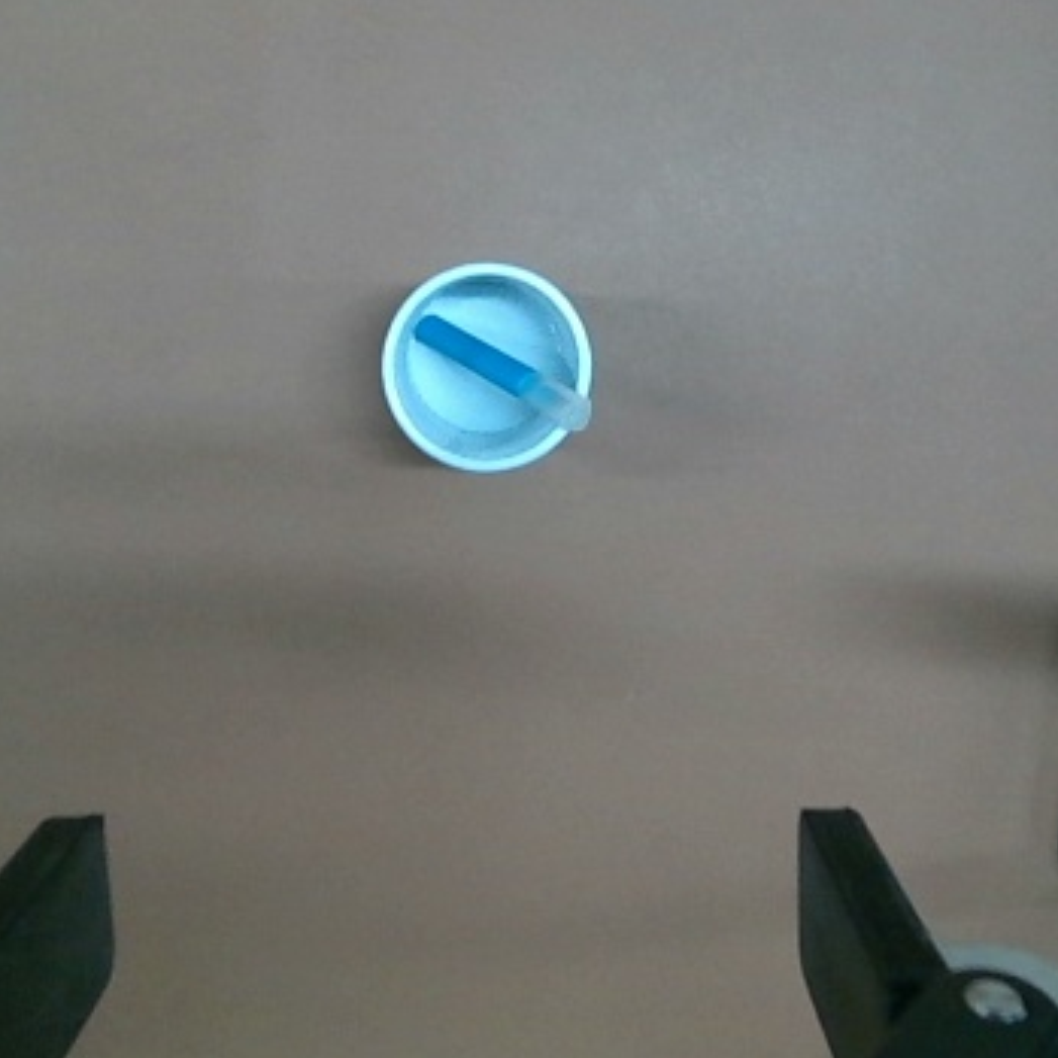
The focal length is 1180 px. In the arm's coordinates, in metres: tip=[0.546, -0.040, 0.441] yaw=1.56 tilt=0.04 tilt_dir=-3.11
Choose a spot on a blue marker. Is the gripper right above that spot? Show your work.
Blue marker: pixel (480, 359)
Going straight down, the gripper lands at: (504, 462)
Error right in the image ≈ -0.009 m
Error up in the image ≈ 0.055 m
Image right, in the arm's axes = (cos(yaw), sin(yaw)) = (cos(1.56), sin(1.56)) = (0.011, 1.000)
Image up, in the arm's axes = (-sin(yaw), cos(yaw)) = (-1.000, 0.011)
Move = error right × image right + error up × image up = -0.009 × (0.011, 1.000) + 0.055 × (-1.000, 0.011) = (-0.055, -0.008) m
New position = tip + move = (0.546, -0.040) + (-0.055, -0.008) = (0.491, -0.048) m
Distance to move = √((-0.055)² + (-0.008)²) = 0.056 m
Lined up (within 0.02 m)? 0.056 ≥ 0.02, so no
